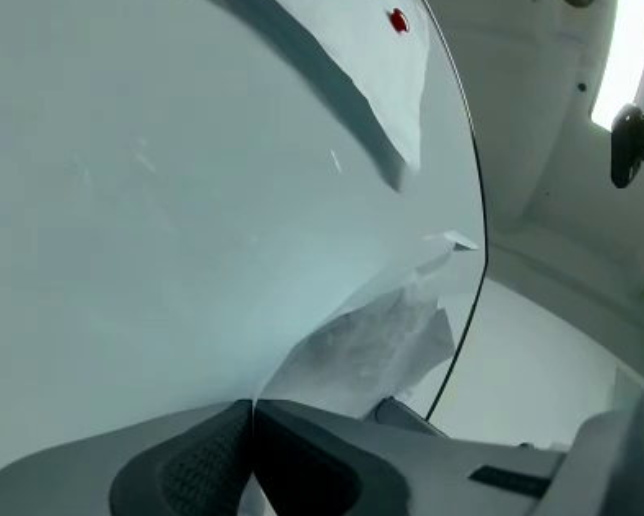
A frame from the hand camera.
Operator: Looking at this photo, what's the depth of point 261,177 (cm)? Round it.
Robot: 11 cm
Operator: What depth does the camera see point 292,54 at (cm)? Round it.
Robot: 12 cm
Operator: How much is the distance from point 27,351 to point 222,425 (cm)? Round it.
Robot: 8 cm
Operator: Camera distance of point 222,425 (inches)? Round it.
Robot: 3 in
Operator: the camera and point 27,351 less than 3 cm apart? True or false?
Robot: false
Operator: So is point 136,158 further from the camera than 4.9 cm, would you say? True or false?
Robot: true
